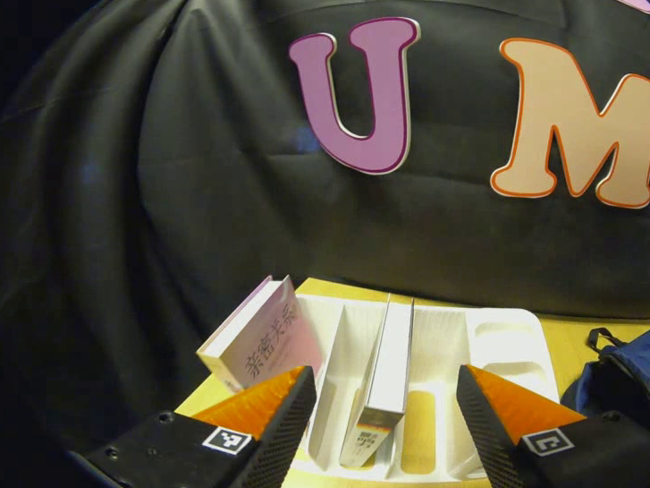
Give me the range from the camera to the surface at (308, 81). Depth: 17.4 in.
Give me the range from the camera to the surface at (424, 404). Depth: 14.6 in.
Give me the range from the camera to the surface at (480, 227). Depth: 18.2 in.
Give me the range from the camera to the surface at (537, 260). Depth: 17.4 in.
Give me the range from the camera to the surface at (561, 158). Depth: 12.6 in.
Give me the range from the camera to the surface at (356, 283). Depth: 27.0 in.
